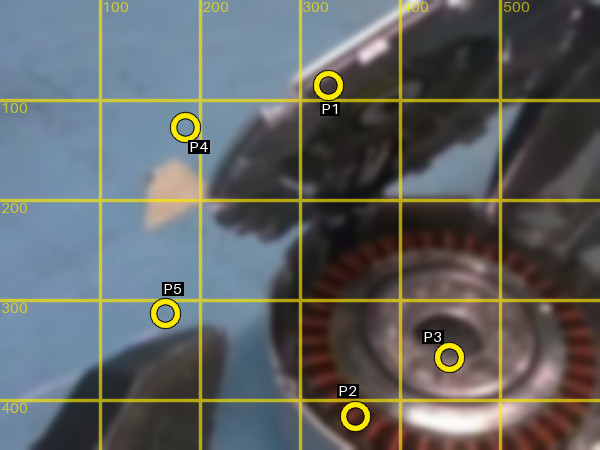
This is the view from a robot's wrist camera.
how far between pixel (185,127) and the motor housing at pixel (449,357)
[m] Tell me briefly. ~0.157 meters
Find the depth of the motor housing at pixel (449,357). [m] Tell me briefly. I'd say 0.166 meters.
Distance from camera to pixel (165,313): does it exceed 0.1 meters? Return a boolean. True
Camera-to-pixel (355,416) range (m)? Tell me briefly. I'd estimate 0.153 meters.
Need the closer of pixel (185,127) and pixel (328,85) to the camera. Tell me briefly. Pixel (328,85).
